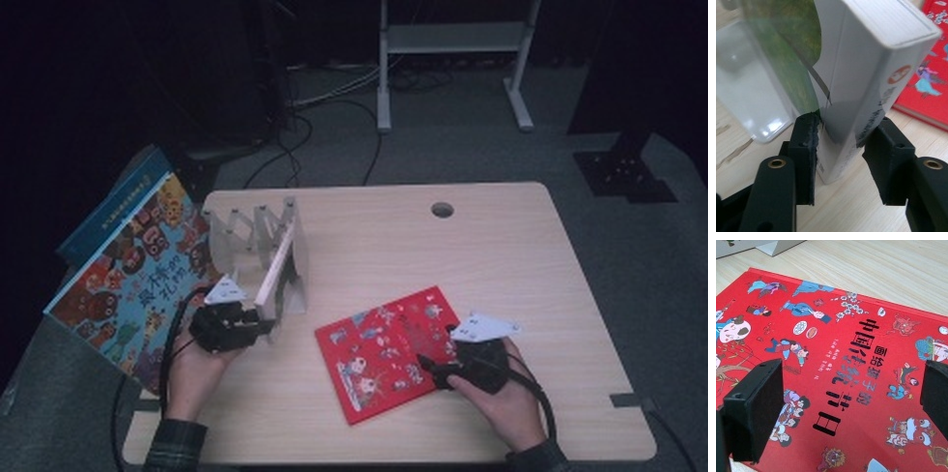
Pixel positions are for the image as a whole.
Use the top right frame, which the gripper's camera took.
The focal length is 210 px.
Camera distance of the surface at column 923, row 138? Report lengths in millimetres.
178 millimetres.
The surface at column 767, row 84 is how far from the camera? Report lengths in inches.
7.5 inches.
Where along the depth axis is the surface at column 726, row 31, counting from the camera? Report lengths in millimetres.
217 millimetres.
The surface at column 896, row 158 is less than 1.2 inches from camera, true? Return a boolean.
False
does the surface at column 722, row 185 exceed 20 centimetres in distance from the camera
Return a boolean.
False
